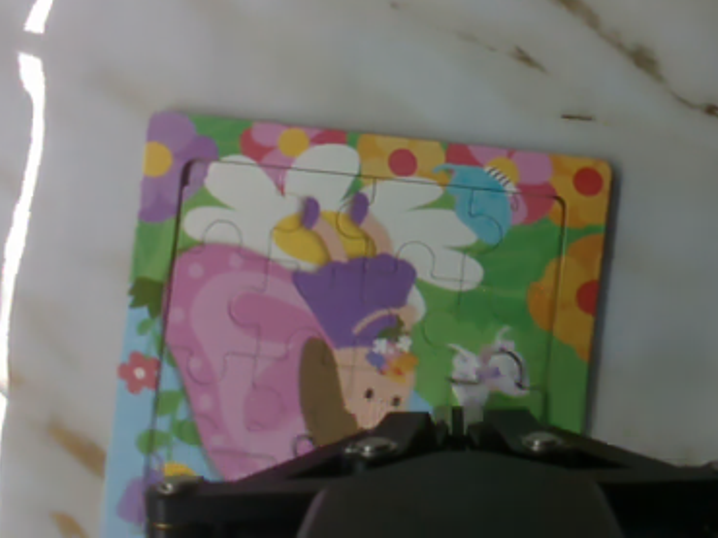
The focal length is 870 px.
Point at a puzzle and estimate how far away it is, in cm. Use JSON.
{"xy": [365, 267], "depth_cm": 27.4}
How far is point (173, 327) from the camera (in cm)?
27.7
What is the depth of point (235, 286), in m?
0.276
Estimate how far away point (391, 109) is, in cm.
27.6
